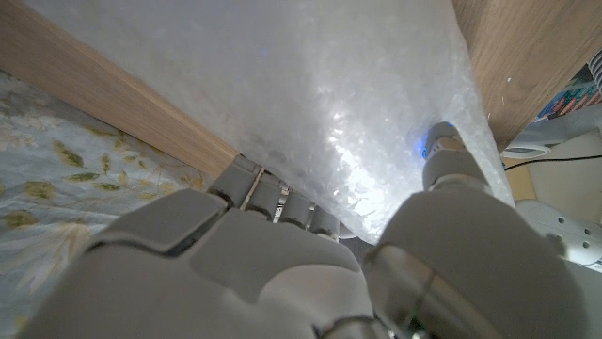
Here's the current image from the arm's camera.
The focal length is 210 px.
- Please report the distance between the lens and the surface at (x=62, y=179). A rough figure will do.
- 36 cm.
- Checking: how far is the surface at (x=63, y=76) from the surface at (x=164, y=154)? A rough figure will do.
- 22 cm.
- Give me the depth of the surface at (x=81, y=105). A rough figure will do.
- 38 cm.
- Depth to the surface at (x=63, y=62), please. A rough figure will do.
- 29 cm.
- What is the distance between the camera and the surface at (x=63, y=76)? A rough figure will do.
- 32 cm.
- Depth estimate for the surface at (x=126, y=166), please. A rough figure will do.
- 44 cm.
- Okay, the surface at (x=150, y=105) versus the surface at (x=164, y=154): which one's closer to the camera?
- The surface at (x=150, y=105).
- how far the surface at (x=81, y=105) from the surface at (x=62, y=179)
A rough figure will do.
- 13 cm.
